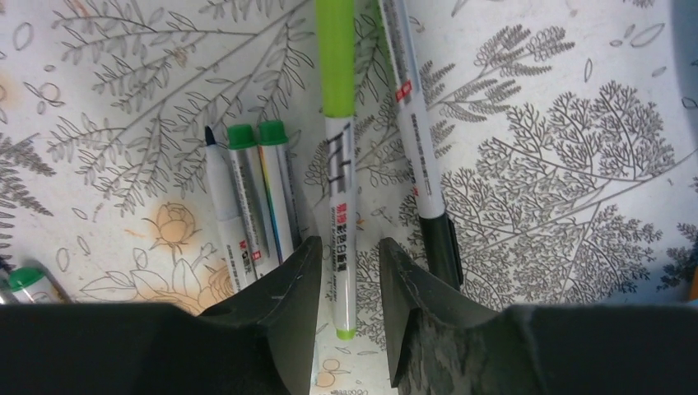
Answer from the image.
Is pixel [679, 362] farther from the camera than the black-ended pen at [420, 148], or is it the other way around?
Of pixel [679, 362] and the black-ended pen at [420, 148], the camera is farther from the black-ended pen at [420, 148].
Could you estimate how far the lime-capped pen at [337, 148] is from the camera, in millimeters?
The lime-capped pen at [337, 148] has a depth from the camera of 124 millimeters.
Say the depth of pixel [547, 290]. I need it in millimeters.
The distance between the lens and pixel [547, 290] is 161 millimeters.
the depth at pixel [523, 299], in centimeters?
Pixel [523, 299] lies at roughly 16.3 centimeters from the camera.
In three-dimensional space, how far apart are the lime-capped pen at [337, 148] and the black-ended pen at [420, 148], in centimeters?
Straight-line distance, the lime-capped pen at [337, 148] to the black-ended pen at [420, 148]: 2.9 centimeters.
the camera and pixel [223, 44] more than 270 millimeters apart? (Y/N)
N
